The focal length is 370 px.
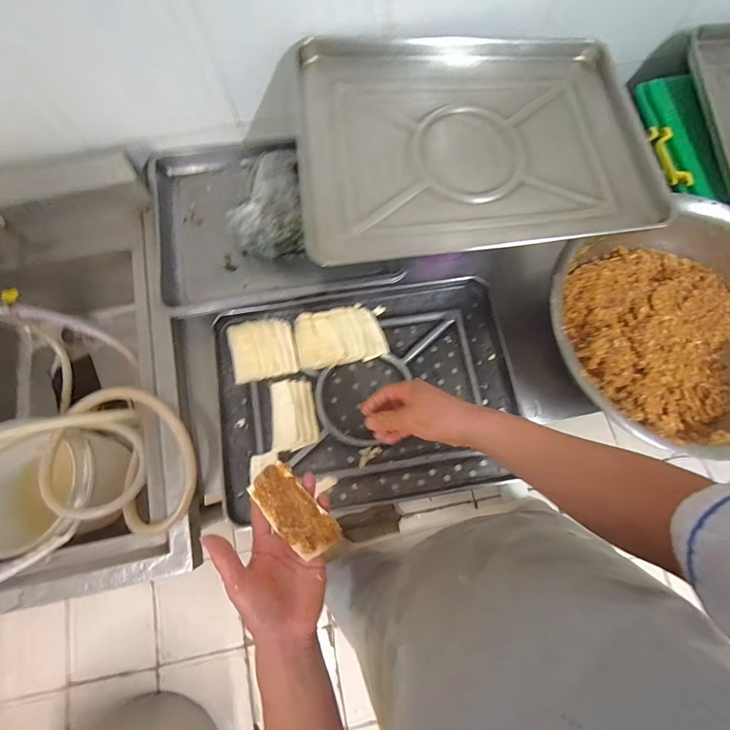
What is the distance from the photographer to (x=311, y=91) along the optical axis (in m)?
0.637

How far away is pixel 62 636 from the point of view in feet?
4.138

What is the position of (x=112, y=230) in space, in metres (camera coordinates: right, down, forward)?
(-0.554, -0.296, 0.822)

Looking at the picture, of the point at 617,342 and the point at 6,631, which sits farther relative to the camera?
the point at 6,631

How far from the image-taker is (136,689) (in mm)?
1200

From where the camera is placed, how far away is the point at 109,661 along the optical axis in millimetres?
1245

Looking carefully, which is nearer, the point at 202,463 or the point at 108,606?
the point at 202,463

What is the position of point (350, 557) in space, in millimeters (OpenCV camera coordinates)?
(-38, 493, 959)

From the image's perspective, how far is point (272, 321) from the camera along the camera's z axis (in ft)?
2.469

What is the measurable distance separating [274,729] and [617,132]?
3.153 feet

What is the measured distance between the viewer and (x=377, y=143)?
2.161ft

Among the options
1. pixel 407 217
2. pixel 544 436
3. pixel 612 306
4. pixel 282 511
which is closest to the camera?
pixel 544 436

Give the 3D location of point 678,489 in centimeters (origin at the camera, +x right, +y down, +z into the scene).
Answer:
(30.3, 12.0, 36.2)

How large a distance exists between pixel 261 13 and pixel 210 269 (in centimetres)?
43.1

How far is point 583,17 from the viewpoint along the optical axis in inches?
33.94

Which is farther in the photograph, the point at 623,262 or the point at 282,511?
the point at 623,262

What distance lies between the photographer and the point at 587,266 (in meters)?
0.748

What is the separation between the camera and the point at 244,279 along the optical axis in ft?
2.505

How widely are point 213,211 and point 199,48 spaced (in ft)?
0.891

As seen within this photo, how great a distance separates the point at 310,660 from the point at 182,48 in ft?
3.017

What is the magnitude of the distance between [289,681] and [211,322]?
1.931 ft

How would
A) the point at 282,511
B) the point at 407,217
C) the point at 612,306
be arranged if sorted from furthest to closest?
1. the point at 612,306
2. the point at 407,217
3. the point at 282,511

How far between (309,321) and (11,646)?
1.596m
